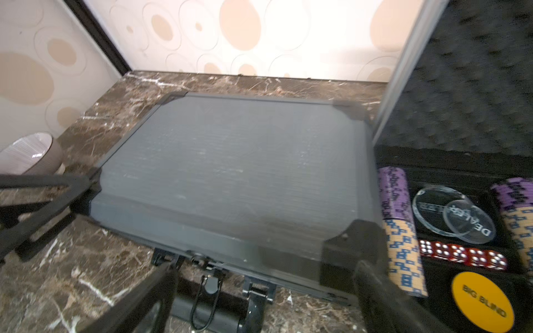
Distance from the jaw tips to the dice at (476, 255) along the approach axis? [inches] 3.2 in in the pointing direction.
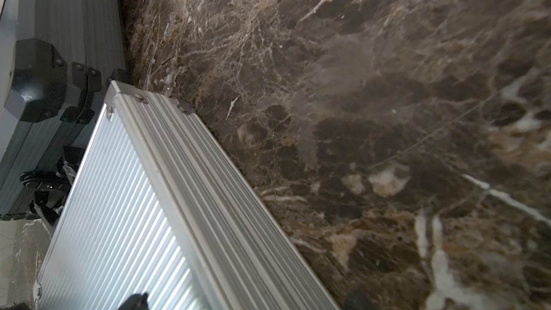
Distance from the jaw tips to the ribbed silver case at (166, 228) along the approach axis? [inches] 1.4 in in the pointing direction.
